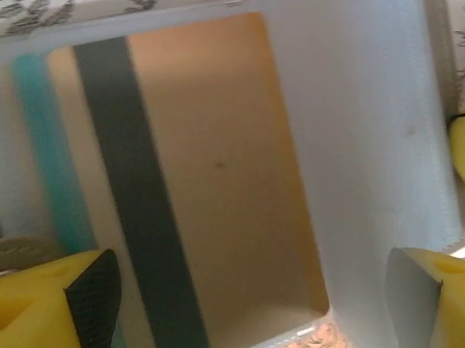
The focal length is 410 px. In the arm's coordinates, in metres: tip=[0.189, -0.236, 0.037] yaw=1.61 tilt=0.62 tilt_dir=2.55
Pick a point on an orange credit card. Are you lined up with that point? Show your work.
Orange credit card: at (211, 172)
Where the gripper would land if lowered straight down: (228, 250)
Gap right in the picture ~ -0.004 m
Gap up in the picture ~ 0.022 m
Picture right, in the arm's axes = (cos(yaw), sin(yaw)) = (cos(1.61), sin(1.61)) = (-0.039, 0.999)
Picture up, in the arm's axes = (-sin(yaw), cos(yaw)) = (-0.999, -0.039)
Move = gap right * picture right + gap up * picture up = -0.004 * (-0.039, 0.999) + 0.022 * (-0.999, -0.039) = (-0.022, -0.005) m
New position = tip + move = (0.189, -0.236) + (-0.022, -0.005) = (0.167, -0.241) m
Distance to move = sqrt((-0.022)**2 + (-0.005)**2) = 0.023 m
Lined up (within 0.02 m)? 0.023 >= 0.02, so no
